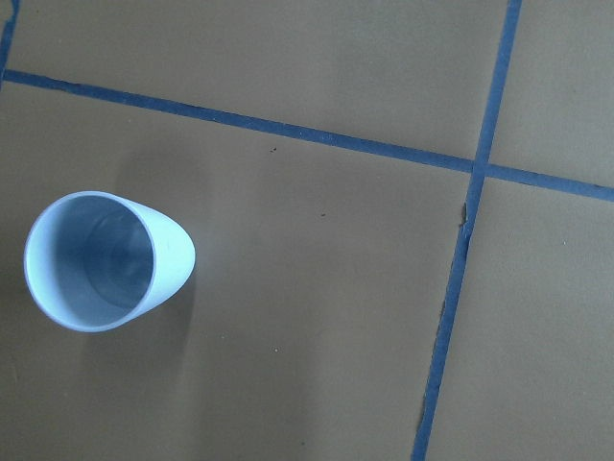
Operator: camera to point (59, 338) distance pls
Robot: 14.1 in.
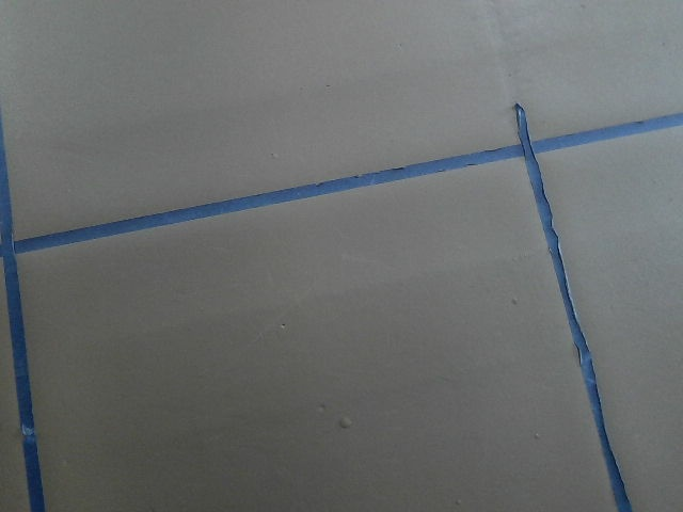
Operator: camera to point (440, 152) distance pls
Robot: 15.3 in.
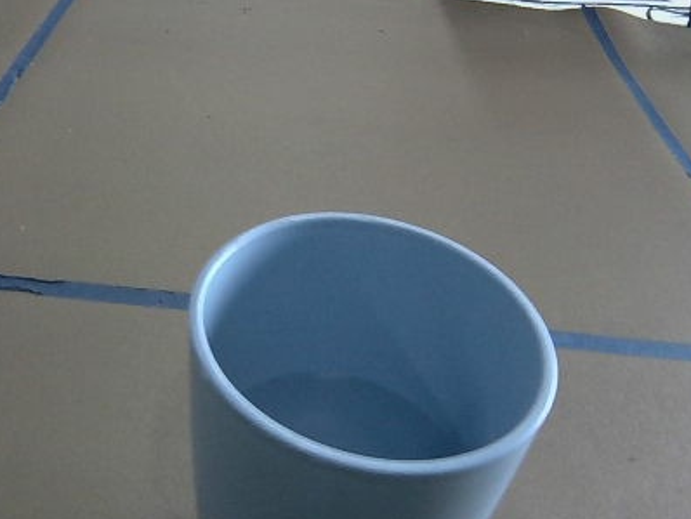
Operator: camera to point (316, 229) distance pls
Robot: 7.9 in.
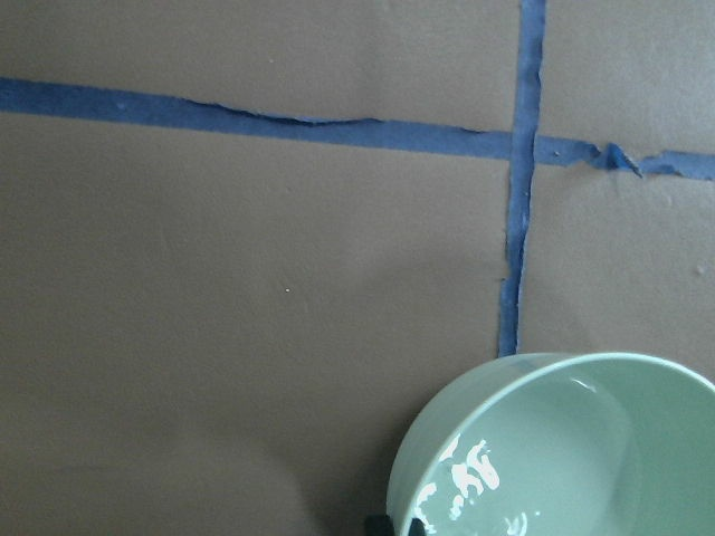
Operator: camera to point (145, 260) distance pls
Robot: 6.5 in.
